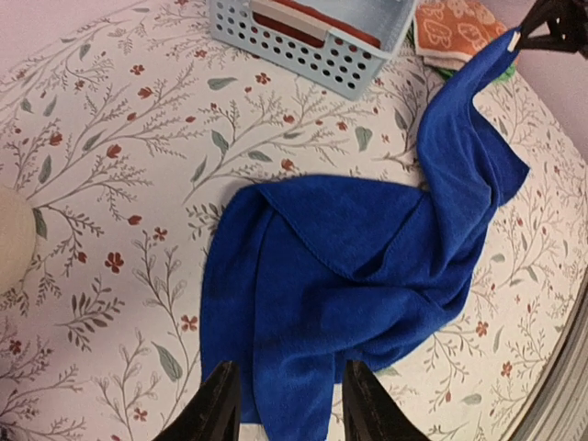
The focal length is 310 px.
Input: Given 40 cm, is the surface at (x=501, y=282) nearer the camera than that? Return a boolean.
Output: True
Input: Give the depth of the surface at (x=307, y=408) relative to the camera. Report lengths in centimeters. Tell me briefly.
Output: It's 21.3 cm away.
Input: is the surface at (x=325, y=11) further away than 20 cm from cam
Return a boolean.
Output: True
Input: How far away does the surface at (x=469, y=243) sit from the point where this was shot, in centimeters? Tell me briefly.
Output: About 27.8 cm.
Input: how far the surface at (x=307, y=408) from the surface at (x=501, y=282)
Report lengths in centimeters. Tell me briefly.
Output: Around 24.4 cm.
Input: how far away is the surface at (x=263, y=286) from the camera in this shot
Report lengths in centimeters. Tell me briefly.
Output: About 23.7 cm.
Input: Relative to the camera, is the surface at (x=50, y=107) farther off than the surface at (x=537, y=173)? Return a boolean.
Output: False
